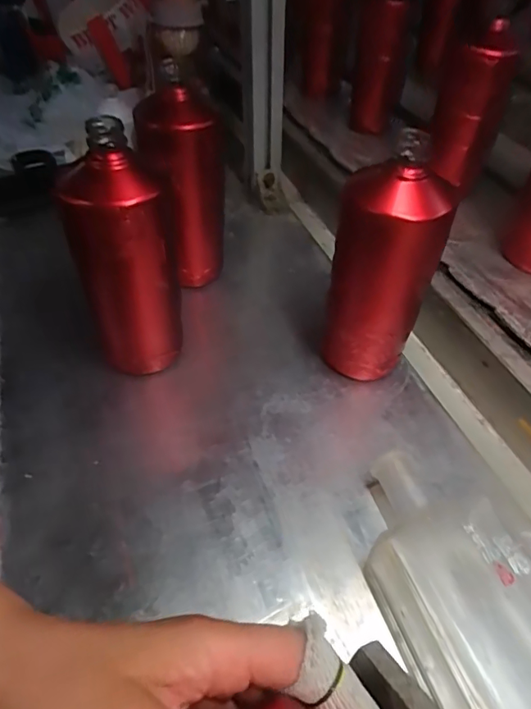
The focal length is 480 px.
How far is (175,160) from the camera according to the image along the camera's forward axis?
0.441 m

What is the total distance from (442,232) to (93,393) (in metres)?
0.324

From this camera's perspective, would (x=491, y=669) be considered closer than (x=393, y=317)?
Yes

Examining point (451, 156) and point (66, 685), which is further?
point (451, 156)

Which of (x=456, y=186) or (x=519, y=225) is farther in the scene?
(x=456, y=186)

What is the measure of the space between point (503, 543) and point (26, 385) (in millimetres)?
413

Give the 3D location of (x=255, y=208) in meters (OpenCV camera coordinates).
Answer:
(-0.015, -0.214, 0.704)

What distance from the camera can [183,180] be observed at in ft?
1.538

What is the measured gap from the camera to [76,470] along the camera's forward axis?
38.9 cm

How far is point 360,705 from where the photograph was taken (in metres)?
0.199

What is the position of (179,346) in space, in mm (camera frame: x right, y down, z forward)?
(-86, -8, 477)

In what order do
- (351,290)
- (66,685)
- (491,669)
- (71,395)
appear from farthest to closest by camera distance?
1. (71,395)
2. (351,290)
3. (491,669)
4. (66,685)

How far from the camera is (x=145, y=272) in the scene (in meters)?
0.378

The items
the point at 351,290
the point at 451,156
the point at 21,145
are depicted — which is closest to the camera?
the point at 351,290

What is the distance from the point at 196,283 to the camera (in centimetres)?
54.9

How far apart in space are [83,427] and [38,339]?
145 millimetres

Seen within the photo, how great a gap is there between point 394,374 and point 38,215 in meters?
0.481

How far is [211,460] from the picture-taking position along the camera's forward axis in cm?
39.4

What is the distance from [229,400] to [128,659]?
0.275m

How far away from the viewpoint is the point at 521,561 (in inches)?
11.85

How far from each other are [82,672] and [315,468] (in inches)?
10.02

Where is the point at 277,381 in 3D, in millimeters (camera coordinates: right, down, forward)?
(11, 26, 460)

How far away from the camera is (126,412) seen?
0.426 metres
